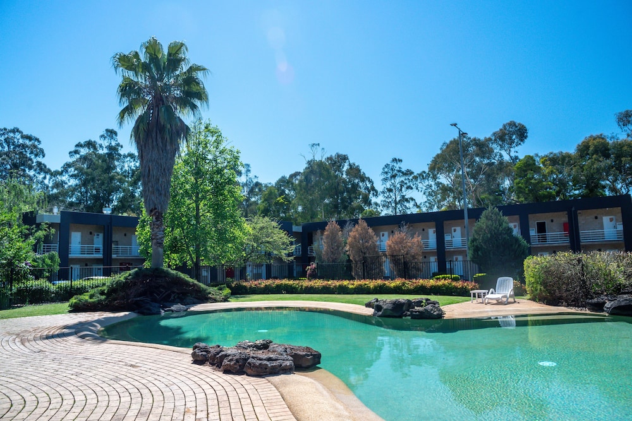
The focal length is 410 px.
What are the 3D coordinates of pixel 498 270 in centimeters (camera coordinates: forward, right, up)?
(2094, 929, -306)

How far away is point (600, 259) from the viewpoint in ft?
47.7

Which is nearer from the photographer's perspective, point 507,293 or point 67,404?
point 67,404

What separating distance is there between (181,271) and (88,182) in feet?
93.8

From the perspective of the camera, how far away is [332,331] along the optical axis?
41.0 ft

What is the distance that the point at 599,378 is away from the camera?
7.12m

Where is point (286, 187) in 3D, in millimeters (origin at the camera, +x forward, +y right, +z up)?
(57000, -4077, 3157)

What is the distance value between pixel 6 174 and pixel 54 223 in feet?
77.7

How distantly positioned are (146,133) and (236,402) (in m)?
16.9

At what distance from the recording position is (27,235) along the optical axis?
29250mm

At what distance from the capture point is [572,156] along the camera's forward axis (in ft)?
132

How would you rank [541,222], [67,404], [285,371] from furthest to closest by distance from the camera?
[541,222] → [285,371] → [67,404]

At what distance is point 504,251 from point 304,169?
33.9m

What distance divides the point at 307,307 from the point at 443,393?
1151 centimetres

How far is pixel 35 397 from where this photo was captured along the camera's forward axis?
5.04m

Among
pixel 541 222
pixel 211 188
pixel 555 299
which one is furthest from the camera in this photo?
pixel 541 222

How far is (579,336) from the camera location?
34.6ft

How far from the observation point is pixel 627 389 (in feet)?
21.4

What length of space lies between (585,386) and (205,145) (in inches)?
913

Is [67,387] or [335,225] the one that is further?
[335,225]

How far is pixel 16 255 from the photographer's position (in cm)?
1814

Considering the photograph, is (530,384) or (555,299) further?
(555,299)

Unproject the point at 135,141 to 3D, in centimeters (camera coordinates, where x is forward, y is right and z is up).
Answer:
(1934, -850, 324)
